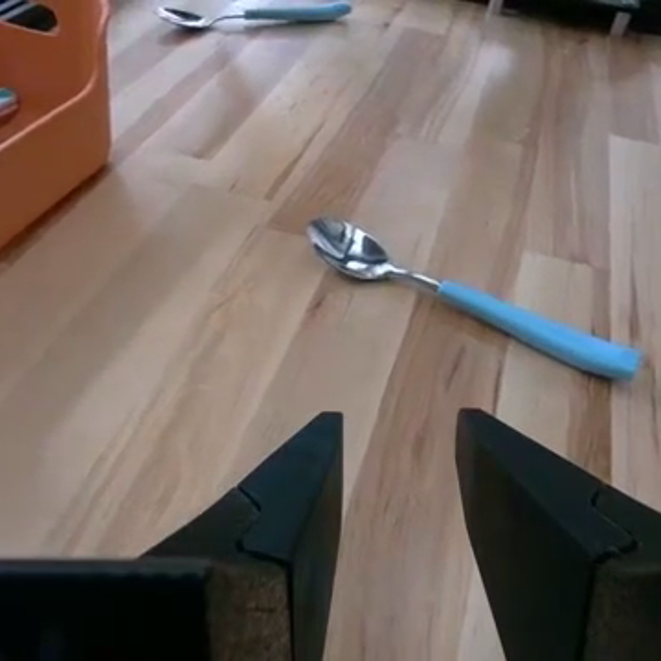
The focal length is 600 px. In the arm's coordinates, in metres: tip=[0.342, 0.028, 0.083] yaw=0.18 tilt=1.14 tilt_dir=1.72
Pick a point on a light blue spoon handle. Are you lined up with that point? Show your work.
Light blue spoon handle: pixel (599, 357)
Going straight down, the gripper lands at: (366, 623)
Error right in the picture ~ 0.096 m
Error up in the picture ~ 0.101 m
Picture right, in the arm's axes = (cos(yaw), sin(yaw)) = (cos(0.18), sin(0.18)) = (0.984, 0.179)
Picture up, in the arm's axes = (-sin(yaw), cos(yaw)) = (-0.179, 0.984)
Move = error right * picture right + error up * picture up = 0.096 * (0.984, 0.179) + 0.101 * (-0.179, 0.984) = (0.076, 0.117) m
New position = tip + move = (0.342, 0.028) + (0.076, 0.117) = (0.418, 0.145) m
Distance to move = sqrt(0.076**2 + 0.117**2) = 0.140 m
Lined up (within 0.02 m)? 0.140 >= 0.02, so no
